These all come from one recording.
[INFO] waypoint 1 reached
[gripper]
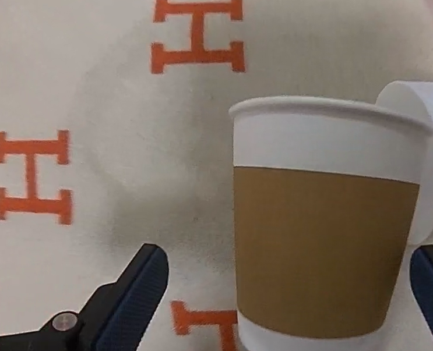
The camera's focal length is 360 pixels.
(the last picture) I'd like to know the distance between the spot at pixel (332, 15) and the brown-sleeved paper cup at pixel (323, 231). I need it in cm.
Approx. 13 centimetres.
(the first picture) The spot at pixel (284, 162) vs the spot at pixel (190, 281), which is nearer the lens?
The spot at pixel (284, 162).
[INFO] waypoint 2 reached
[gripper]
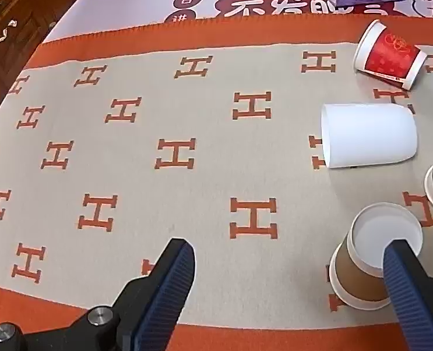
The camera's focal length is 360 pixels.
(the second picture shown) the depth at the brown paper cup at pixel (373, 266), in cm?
Approx. 22 centimetres.
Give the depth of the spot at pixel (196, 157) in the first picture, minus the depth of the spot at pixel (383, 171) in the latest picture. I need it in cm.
-19 centimetres.
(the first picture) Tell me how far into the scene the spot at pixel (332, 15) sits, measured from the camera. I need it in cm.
Approx. 17 centimetres.
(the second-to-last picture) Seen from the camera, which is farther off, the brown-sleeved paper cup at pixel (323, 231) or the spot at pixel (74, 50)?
The spot at pixel (74, 50).
